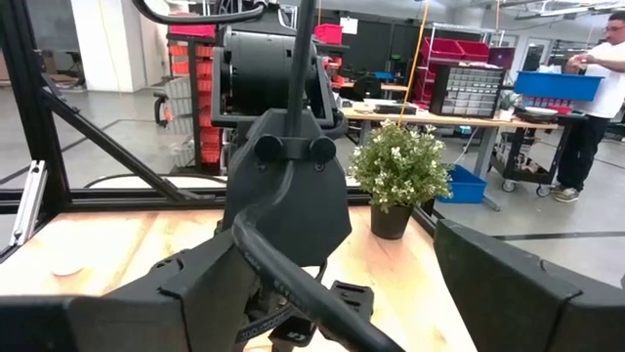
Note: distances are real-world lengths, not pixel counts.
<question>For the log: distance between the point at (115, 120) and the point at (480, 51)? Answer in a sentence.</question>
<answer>The Euclidean distance from the point at (115, 120) to the point at (480, 51) measures 4.65 m.</answer>
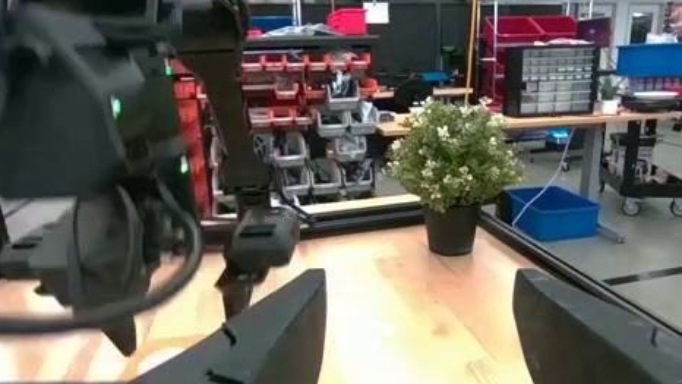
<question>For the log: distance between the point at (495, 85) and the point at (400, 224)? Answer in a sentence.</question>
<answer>The Euclidean distance from the point at (495, 85) to the point at (400, 224) measures 3.31 m.</answer>
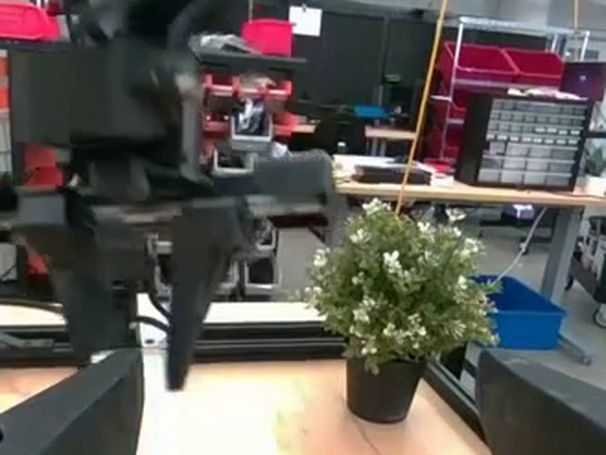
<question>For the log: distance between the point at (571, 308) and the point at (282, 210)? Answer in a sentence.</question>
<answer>The Euclidean distance from the point at (571, 308) to the point at (282, 210) measures 3.53 m.</answer>
